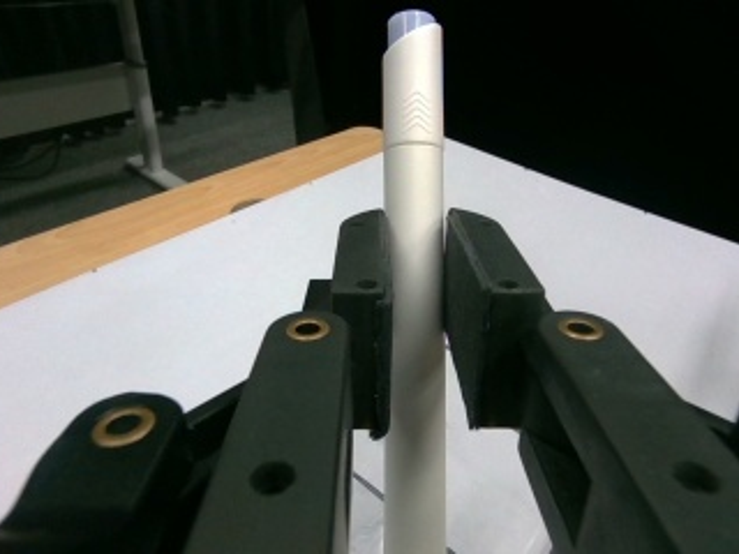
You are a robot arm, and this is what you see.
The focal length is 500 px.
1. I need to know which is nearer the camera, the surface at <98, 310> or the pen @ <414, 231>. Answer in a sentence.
Comparing how far the surface at <98, 310> and the pen @ <414, 231> are from the camera, the nearer is the pen @ <414, 231>.
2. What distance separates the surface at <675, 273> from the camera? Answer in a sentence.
The surface at <675, 273> lies at roughly 15.7 inches from the camera.
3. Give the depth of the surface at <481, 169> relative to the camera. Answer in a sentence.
Looking through the camera, the surface at <481, 169> is about 21.1 inches away.
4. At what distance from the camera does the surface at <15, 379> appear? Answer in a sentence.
Measured from the camera, the surface at <15, 379> is 10.4 inches away.
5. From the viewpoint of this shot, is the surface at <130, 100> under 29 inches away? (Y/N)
N
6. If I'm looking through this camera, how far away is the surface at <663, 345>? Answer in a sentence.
The estimated depth of the surface at <663, 345> from the camera is 12.8 inches.
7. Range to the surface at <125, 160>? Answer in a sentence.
The image puts the surface at <125, 160> at a depth of 71.9 inches.
